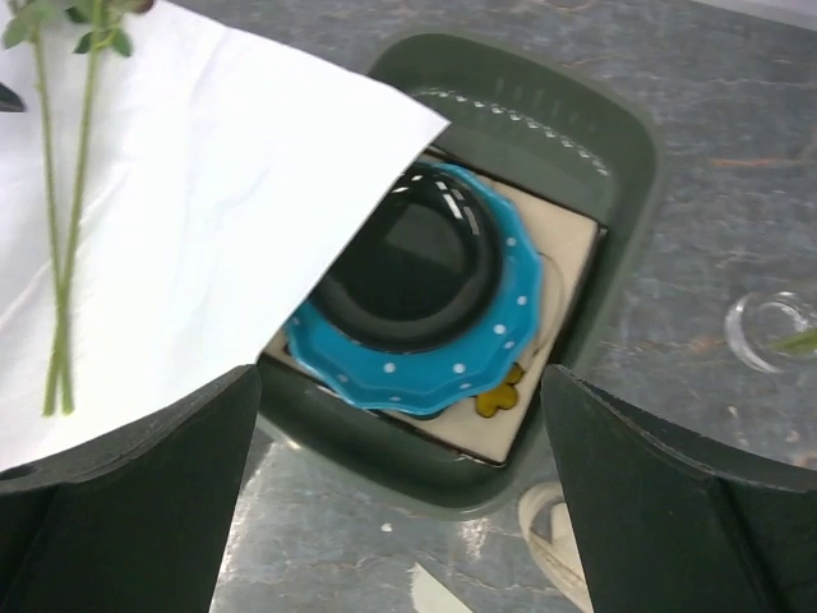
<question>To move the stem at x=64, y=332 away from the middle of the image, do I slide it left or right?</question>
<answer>Left.</answer>
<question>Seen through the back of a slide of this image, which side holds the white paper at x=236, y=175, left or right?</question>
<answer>Right.</answer>
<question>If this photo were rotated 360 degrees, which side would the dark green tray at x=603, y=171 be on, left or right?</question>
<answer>Right.</answer>
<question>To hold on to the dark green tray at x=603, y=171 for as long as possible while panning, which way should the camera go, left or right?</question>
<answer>Right.</answer>
